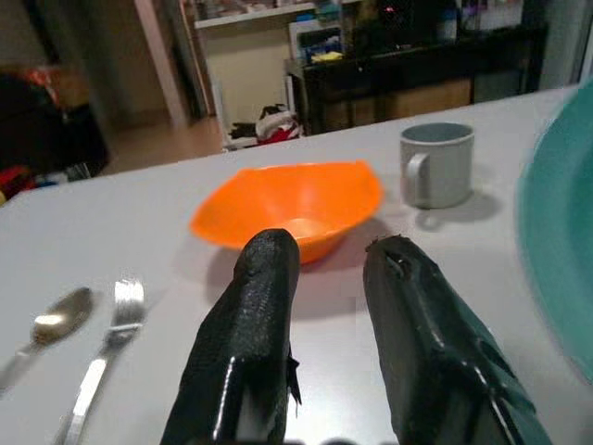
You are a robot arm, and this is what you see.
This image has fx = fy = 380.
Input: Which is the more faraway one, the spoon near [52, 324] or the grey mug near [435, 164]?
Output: the grey mug
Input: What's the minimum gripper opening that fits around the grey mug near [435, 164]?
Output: 7.4 cm
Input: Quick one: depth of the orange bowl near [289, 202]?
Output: 42.1 cm
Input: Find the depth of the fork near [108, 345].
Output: 29.5 cm
